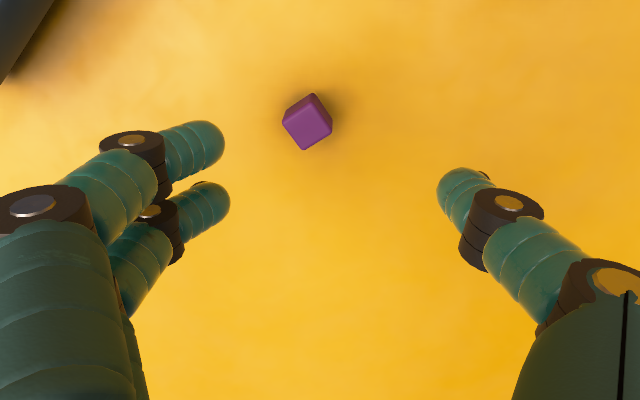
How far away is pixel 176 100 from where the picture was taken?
184mm

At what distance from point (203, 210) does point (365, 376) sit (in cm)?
23.3

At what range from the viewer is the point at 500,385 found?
29.5 cm

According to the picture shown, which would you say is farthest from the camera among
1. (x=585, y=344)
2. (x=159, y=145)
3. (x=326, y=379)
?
(x=326, y=379)

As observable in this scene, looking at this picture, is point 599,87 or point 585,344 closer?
point 585,344

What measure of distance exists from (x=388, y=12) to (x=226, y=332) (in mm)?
234

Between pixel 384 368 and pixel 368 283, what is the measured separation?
0.300 feet

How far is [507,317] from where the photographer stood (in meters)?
0.26

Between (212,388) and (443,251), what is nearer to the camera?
(443,251)

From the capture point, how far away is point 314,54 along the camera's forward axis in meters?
0.17

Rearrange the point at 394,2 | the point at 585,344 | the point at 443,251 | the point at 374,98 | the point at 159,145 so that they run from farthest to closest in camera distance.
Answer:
the point at 443,251
the point at 374,98
the point at 394,2
the point at 159,145
the point at 585,344

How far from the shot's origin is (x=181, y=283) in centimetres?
24.9

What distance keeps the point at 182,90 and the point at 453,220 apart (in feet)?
0.46

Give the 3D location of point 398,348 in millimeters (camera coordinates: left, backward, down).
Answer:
(-58, -276, 110)

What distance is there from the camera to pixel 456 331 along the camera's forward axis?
264 mm

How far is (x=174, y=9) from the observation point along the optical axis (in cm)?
16.3

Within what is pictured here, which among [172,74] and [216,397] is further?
[216,397]

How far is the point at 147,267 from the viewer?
9.8 cm

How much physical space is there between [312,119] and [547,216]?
0.15 m

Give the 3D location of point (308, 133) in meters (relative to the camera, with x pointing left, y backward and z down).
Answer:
(0.005, -0.171, -0.031)

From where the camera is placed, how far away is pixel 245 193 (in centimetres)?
21.1

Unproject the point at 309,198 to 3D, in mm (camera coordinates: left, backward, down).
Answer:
(6, -211, -1)

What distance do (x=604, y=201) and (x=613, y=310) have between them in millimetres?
171
